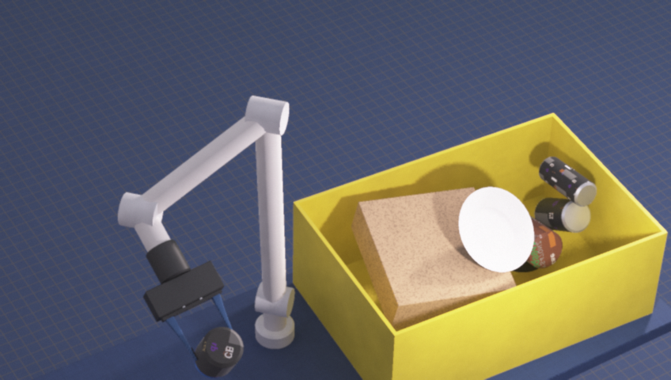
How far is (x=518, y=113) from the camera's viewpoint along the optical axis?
17.769 feet

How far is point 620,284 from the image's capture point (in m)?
3.69

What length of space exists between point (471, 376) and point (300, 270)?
1.345ft

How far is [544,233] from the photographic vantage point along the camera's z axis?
3751 millimetres

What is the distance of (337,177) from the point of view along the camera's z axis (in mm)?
5197

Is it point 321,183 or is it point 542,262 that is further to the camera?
point 321,183

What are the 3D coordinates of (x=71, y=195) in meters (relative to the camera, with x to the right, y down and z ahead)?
(-0.707, 0.014, 5.123)

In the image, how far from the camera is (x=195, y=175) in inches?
129.34

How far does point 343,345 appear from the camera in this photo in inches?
145.66

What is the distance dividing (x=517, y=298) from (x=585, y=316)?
8.23 inches

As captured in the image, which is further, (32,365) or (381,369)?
(32,365)

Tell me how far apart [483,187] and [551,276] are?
427 mm

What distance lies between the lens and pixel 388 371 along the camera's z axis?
3.53m

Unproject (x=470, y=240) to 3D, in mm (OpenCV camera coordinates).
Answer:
(258, 96, 3653)

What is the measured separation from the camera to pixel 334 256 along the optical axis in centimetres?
359.4

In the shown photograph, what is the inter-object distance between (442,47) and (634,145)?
0.67m

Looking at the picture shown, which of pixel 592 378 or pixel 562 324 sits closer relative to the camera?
pixel 562 324
